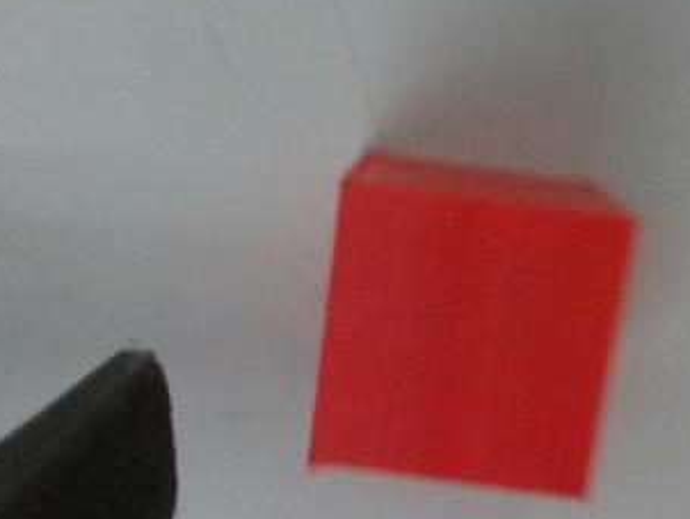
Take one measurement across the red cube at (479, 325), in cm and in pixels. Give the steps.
True size ≈ 4.9 cm
Endpoints: (327, 306), (612, 342)
Size in pixels = √((612 - 327)² + (342 - 306)²) = 287 px
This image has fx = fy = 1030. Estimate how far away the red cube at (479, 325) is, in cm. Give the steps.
Depth = focal length × true size / size in pixels = 1030 × 4.9 / 287 = 17.6 cm
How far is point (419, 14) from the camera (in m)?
0.22
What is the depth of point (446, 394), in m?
0.17
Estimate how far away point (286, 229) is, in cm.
22.4
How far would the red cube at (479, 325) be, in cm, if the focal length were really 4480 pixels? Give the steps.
Depth = focal length × true size / size in pixels = 4480 × 4.9 / 287 = 76.5 cm
